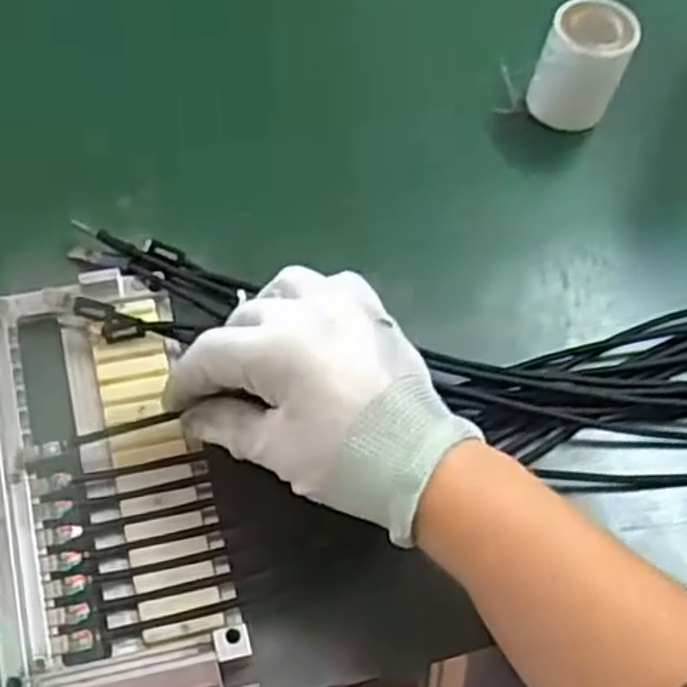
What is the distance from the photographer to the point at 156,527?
36.5 centimetres

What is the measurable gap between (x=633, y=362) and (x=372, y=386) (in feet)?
0.591

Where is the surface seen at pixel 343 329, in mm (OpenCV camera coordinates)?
(-1, -4, 337)

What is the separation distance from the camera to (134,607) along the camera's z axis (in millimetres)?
344

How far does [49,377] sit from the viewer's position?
0.416 m

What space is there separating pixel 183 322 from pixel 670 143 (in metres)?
0.316

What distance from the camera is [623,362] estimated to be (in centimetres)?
44.7

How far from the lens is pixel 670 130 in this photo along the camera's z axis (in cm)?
55.5

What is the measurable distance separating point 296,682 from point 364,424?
0.112 meters

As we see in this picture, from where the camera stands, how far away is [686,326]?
46.7cm

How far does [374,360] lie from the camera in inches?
13.19

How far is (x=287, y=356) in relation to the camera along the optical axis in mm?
331

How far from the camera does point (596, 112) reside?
21.28 inches

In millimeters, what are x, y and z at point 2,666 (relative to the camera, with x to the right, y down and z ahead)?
(-134, 126, 315)

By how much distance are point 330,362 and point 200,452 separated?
9.7cm

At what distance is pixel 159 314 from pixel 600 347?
22.4 cm

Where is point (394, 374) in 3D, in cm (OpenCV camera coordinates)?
(1.9, 1.4, 34.0)
